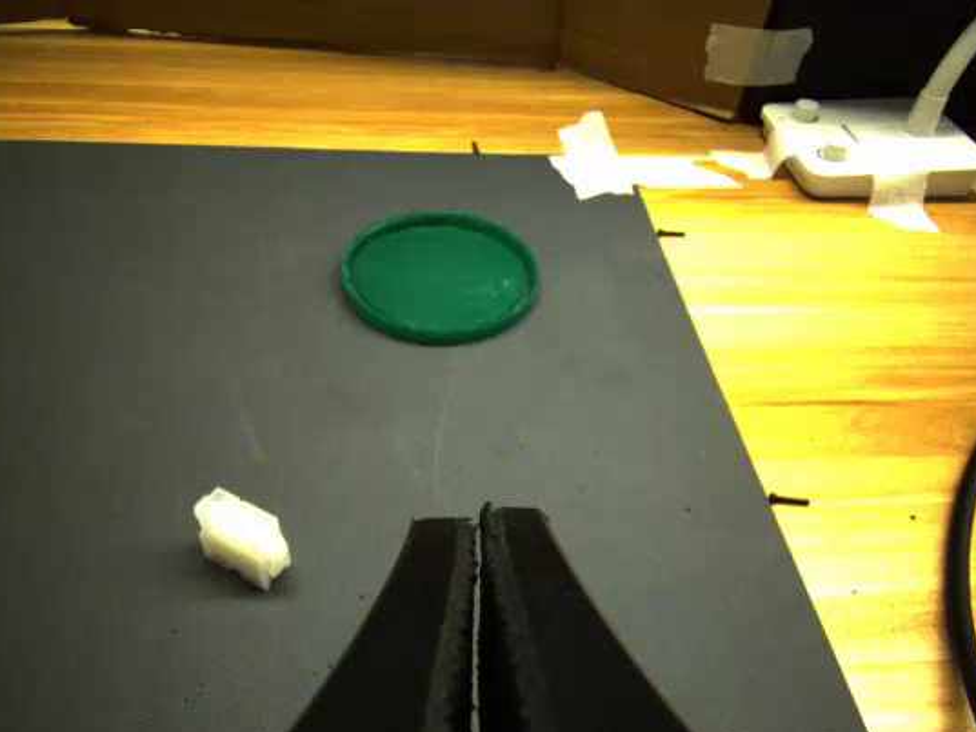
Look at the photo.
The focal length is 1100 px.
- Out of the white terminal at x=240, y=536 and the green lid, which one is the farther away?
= green lid
